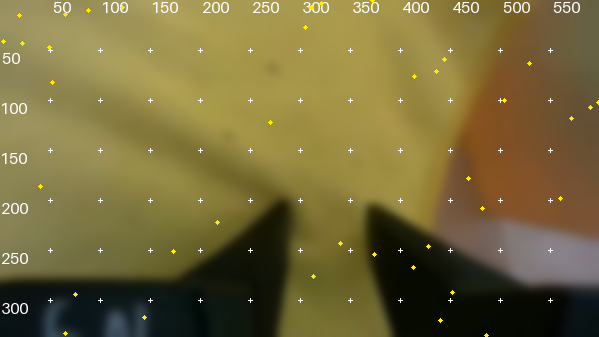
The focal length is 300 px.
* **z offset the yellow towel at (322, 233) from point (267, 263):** 5 centimetres
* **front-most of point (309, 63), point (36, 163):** point (36, 163)
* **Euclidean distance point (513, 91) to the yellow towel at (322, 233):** 13 centimetres
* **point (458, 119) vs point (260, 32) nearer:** point (260, 32)
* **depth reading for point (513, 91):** 16 centimetres
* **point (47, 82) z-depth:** 9 centimetres
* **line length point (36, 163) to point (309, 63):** 9 centimetres
